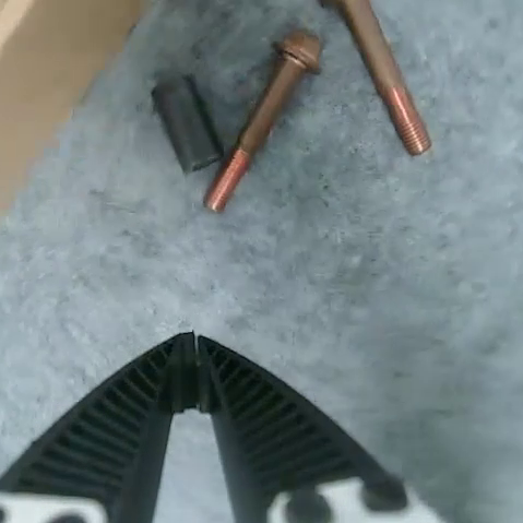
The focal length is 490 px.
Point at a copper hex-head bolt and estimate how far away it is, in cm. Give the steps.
Pixel: (300, 49)
Endpoints: (238, 182), (308, 34)
Span in the image = √((308 - 238)² + (182 - 34)²) = 164 px
Real span ≈ 6.0 cm
Depth = focal length × real span / span in the image = 490 × 6.0 / 164 = 17.9 cm
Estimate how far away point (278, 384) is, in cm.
10.8
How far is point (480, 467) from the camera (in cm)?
21.5
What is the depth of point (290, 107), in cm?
19.8
